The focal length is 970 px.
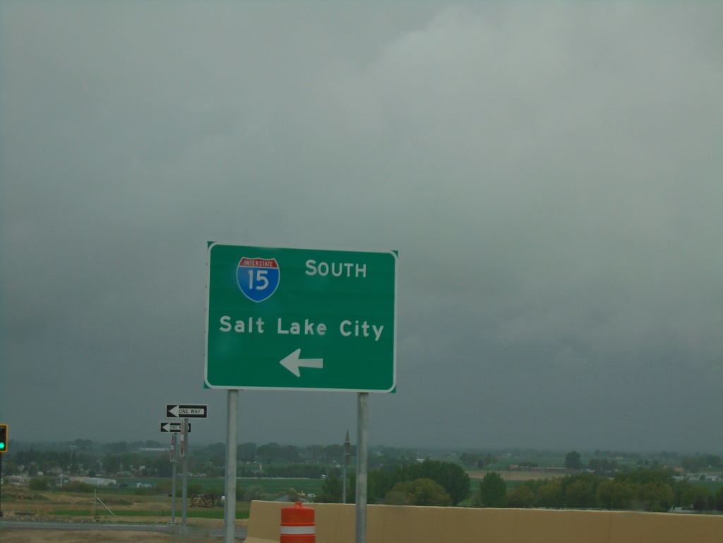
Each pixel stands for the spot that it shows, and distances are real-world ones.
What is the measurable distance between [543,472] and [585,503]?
4257mm

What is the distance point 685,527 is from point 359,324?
16.3 feet

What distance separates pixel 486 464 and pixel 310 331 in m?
14.8

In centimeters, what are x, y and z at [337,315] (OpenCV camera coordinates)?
(-30, 54, 1189)

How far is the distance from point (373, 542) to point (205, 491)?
3755 centimetres

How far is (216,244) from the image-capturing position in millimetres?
11594

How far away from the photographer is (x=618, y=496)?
19.9m

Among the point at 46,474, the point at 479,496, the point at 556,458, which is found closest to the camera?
the point at 479,496

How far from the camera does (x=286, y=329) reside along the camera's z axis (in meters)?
11.7

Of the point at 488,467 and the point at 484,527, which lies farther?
the point at 488,467

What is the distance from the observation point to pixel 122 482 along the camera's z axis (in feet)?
173

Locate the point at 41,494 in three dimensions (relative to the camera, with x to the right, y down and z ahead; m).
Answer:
(-16.46, 11.45, 49.75)

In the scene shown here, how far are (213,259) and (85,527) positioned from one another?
31293mm

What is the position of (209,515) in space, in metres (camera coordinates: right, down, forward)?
(-6.75, 10.83, 42.94)

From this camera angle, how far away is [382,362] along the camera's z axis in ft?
39.2

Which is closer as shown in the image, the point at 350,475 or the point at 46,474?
the point at 350,475

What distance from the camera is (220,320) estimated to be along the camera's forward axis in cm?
1153

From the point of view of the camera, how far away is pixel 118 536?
32406 millimetres

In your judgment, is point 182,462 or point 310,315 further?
point 182,462

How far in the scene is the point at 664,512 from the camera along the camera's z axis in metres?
12.8

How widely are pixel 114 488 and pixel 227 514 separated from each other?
1755 inches

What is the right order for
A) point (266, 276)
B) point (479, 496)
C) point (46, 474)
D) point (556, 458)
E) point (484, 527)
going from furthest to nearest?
point (46, 474) → point (556, 458) → point (479, 496) → point (484, 527) → point (266, 276)

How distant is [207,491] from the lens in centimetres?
5203
